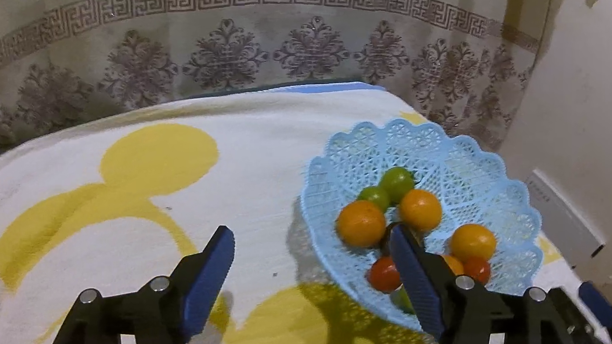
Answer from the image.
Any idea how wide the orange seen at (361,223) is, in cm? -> 4.0 centimeters
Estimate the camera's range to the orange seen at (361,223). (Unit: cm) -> 19.7 centimeters
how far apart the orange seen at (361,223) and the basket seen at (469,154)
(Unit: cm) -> 15.4 centimeters
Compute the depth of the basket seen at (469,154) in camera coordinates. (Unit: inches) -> 10.1 inches
